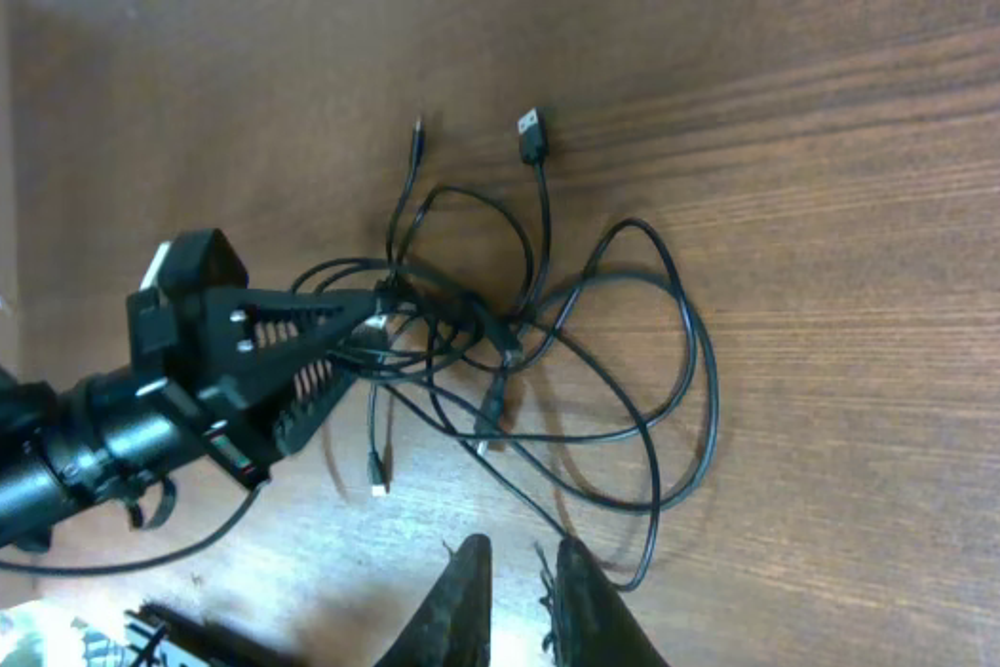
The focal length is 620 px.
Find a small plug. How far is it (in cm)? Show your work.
Location: (531, 132)
Edge pixels: (531, 111), (535, 164)
Size in pixels = √((535 − 531)² + (164 − 111)²) = 53 px
Physical size ≈ 2.8 cm
Distance from the camera = focal length × physical size / size in pixels = 620 × 2.8 / 53 = 32.8 cm
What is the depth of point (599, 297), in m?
0.30
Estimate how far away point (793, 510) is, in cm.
25.0
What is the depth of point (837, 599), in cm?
24.1
